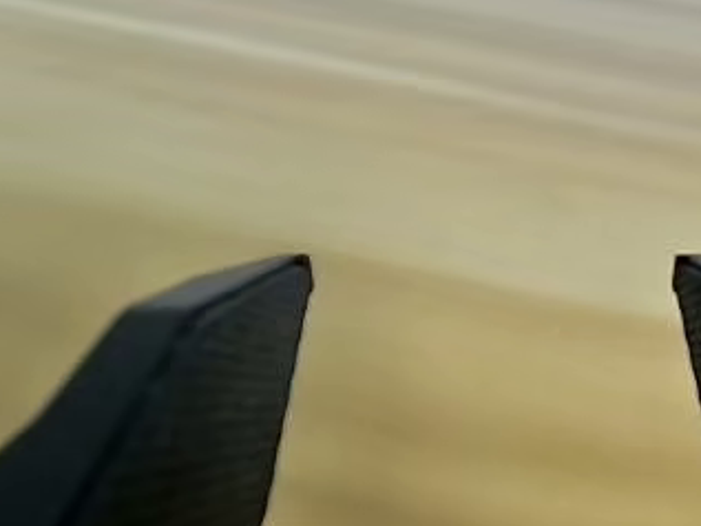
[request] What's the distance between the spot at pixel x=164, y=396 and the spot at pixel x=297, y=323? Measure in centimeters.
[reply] A straight line from the spot at pixel x=164, y=396 to the spot at pixel x=297, y=323 would be 4 centimeters long.
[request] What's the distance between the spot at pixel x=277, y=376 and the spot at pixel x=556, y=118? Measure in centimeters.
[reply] A straight line from the spot at pixel x=277, y=376 to the spot at pixel x=556, y=118 would be 22 centimeters long.
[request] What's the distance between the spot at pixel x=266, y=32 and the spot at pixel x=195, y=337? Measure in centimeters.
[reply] A straight line from the spot at pixel x=266, y=32 to the spot at pixel x=195, y=337 would be 27 centimeters long.
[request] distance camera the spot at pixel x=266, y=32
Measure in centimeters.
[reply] Relative to the camera, the spot at pixel x=266, y=32 sits at a depth of 31 centimeters.
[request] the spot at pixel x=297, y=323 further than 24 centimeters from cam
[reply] No.
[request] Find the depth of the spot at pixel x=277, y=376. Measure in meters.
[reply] From where the picture was taken, the spot at pixel x=277, y=376 is about 0.09 meters away.
